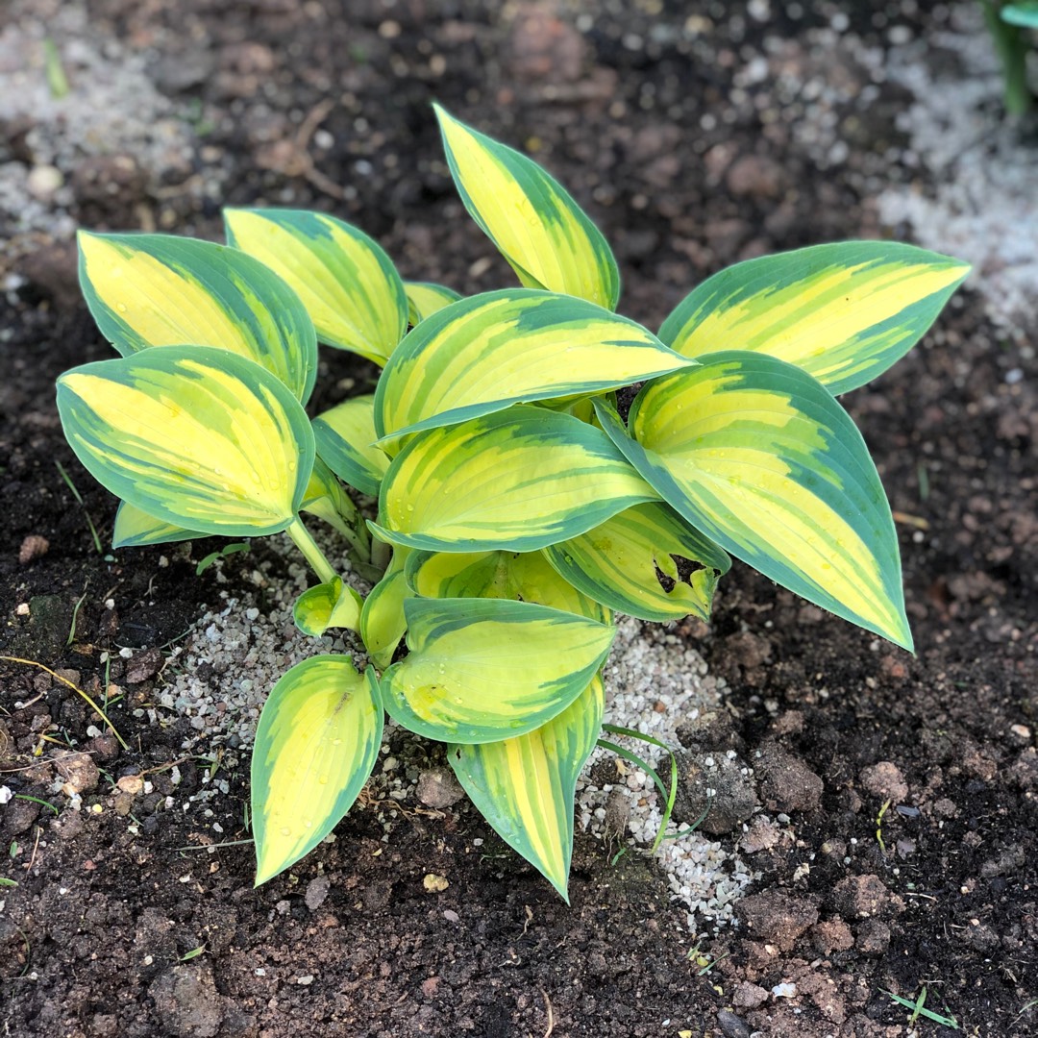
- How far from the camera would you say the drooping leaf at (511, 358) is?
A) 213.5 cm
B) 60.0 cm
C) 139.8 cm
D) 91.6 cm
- B
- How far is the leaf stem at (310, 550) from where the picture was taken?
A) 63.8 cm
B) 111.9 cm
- A
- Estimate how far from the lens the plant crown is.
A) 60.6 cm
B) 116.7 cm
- A
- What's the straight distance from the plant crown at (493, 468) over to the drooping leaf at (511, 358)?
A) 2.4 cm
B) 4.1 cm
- B
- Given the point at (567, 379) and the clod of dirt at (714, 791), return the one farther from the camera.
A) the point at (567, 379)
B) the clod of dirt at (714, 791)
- B
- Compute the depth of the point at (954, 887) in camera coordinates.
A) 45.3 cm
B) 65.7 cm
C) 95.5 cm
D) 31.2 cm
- B
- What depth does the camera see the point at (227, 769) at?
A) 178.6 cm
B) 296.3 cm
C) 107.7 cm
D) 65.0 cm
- D
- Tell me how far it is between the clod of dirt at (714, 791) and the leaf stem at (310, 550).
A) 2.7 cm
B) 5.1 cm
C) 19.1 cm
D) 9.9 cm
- C
